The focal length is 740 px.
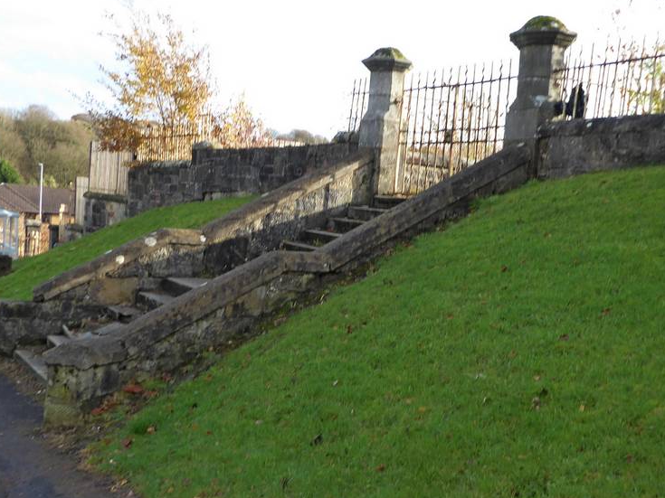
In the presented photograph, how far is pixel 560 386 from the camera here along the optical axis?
453 cm

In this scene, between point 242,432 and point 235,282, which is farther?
point 235,282

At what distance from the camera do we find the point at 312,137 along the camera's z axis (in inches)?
973

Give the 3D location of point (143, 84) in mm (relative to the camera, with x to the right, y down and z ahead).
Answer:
(-6125, -5334, 24056)

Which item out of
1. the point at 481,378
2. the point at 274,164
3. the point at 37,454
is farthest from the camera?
the point at 274,164

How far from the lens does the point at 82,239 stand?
1946 cm

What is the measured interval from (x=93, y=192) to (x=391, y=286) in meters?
17.6

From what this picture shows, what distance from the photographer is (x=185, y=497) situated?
493 cm

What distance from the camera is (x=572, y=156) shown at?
9.06 m

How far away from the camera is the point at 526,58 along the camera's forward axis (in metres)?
9.73

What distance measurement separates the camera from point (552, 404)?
4393mm

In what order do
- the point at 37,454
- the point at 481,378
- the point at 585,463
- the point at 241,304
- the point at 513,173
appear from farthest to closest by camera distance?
the point at 513,173 > the point at 241,304 > the point at 37,454 > the point at 481,378 > the point at 585,463

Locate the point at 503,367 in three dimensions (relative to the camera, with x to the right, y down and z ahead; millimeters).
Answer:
(1157, 802, 4974)

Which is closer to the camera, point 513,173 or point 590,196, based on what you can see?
point 590,196

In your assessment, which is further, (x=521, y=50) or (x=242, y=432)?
(x=521, y=50)

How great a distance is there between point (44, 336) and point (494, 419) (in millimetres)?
7494

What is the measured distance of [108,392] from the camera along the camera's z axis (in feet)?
23.0

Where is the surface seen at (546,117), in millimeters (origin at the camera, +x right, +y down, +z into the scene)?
(2767, -1704, 9511)

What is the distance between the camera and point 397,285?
728 cm

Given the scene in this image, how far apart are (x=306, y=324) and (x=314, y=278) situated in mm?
1118

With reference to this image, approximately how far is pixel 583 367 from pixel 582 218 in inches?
116

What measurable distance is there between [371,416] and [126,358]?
3056 mm

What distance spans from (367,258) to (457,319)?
273cm
